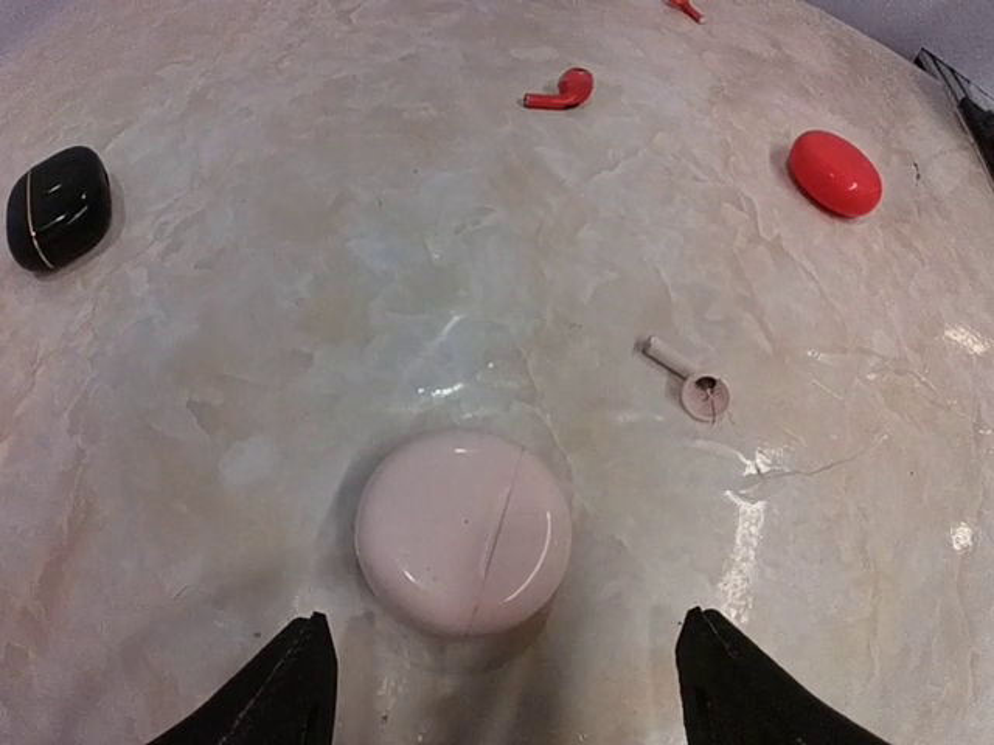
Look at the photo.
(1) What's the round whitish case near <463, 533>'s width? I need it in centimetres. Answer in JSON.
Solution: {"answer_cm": 4.8}
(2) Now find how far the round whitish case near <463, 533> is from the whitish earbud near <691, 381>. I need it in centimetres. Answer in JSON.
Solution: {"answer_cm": 8.7}
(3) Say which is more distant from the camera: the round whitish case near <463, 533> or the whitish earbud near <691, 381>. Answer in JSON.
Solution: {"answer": "whitish earbud"}
